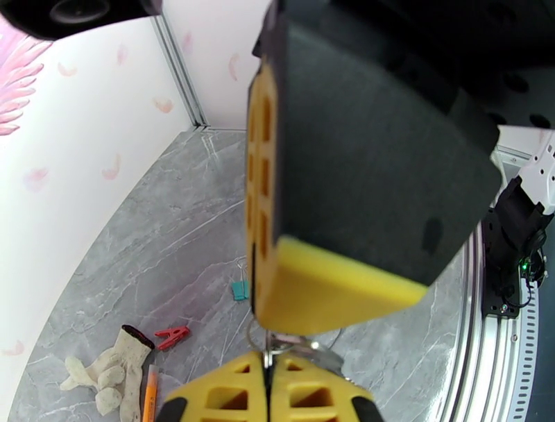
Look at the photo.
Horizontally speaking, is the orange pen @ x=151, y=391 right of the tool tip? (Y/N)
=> N
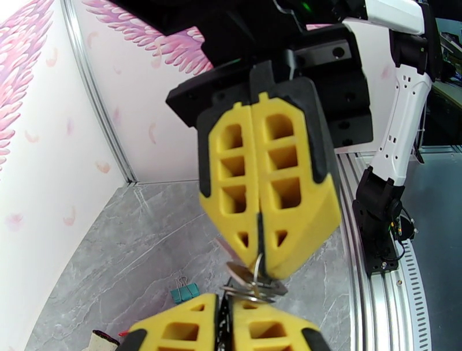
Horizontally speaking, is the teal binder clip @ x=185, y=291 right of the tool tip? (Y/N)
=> N
